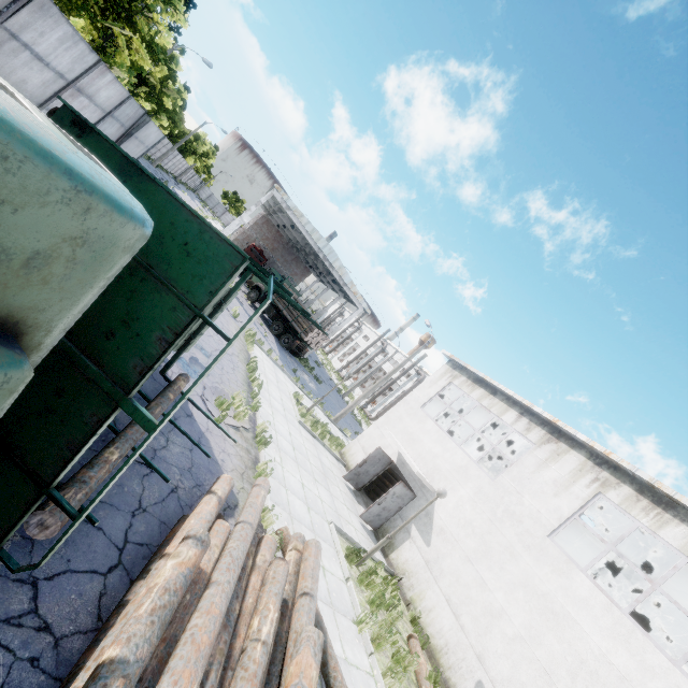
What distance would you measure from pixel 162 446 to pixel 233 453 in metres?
2.41

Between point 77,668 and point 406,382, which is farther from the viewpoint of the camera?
point 406,382

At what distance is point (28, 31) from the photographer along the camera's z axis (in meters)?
6.35

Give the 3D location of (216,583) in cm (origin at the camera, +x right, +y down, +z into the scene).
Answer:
(-149, 279, 402)

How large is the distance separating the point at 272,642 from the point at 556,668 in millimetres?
8163

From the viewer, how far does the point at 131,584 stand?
157 inches

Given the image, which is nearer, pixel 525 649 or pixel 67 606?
pixel 67 606

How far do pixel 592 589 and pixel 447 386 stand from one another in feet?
31.8

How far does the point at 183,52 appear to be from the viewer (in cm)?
3812

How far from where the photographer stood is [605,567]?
21.4m

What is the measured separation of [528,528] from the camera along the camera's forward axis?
35.3ft

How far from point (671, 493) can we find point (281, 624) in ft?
33.9

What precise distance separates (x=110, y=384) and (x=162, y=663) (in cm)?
256

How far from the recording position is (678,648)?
1755cm

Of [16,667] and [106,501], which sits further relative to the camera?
[106,501]

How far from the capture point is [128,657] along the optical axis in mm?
2674

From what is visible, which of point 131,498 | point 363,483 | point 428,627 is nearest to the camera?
point 131,498

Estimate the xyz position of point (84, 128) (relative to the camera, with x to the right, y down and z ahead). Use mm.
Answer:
(-2409, -2000, 3191)

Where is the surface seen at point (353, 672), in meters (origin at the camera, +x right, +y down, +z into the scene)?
(0.17, 6.26, 6.56)

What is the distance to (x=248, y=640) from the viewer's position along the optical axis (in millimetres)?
3936

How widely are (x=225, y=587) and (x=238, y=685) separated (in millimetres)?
880

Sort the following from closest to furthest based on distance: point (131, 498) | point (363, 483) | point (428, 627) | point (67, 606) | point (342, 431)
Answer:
point (67, 606)
point (131, 498)
point (428, 627)
point (363, 483)
point (342, 431)

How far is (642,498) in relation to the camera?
31.6 ft
